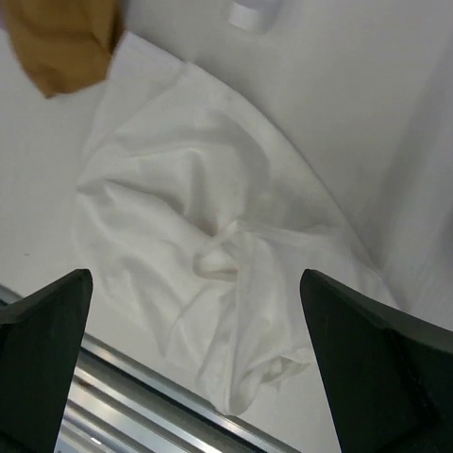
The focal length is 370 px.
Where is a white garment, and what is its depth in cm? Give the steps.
Position in the image: (205, 217)
Edges: (103, 98), (300, 369)
Apparent size = √((300 − 103)² + (369 − 98)²) = 335 px
Actual size ≈ 27.4 cm
Depth = focal length × actual size / apparent size = 370 × 27.4 / 335 = 30.3 cm
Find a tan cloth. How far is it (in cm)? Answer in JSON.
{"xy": [64, 40], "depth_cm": 30.1}
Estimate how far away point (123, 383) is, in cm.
35.2
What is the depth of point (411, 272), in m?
0.258
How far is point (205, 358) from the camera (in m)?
0.275
